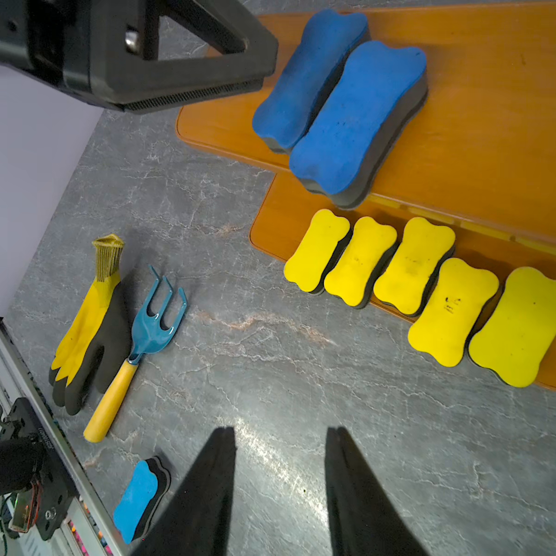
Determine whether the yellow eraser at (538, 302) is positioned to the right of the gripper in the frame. Yes.
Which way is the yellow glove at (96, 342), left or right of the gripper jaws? It's left for the yellow glove at (96, 342).
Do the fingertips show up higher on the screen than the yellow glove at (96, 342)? No.
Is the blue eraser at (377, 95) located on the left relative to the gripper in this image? No.
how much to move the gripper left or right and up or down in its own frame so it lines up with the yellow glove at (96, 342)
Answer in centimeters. The gripper should go 23.2 centimeters left and 16.7 centimeters down.
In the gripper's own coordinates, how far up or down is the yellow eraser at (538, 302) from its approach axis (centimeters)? Move 2.1 centimeters down.
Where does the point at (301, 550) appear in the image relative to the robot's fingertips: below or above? In the image, the point at (301, 550) is below the robot's fingertips.
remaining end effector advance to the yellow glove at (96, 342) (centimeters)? 25.4 centimeters.
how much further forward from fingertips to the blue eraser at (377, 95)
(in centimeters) 9.5 centimeters more.
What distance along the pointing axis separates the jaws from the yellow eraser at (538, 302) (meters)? The yellow eraser at (538, 302): 0.114 meters.
